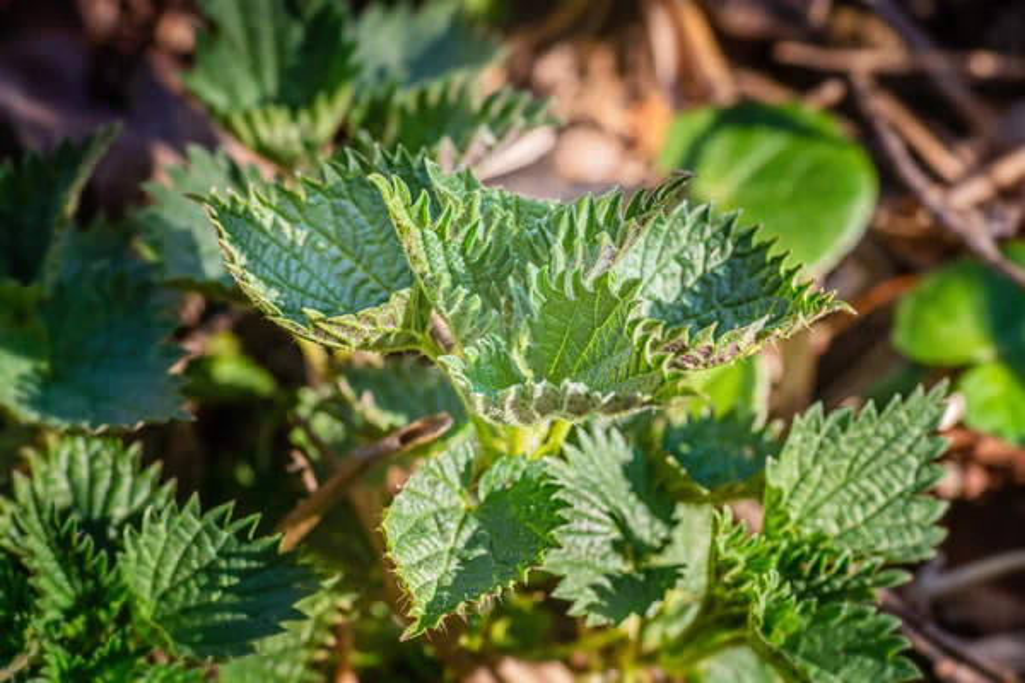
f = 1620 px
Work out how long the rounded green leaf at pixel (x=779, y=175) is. Approx. 0.047 m.
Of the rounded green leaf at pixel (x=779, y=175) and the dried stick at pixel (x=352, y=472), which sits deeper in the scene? The rounded green leaf.
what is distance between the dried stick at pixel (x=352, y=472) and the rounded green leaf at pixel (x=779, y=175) Approx. 0.152 m.
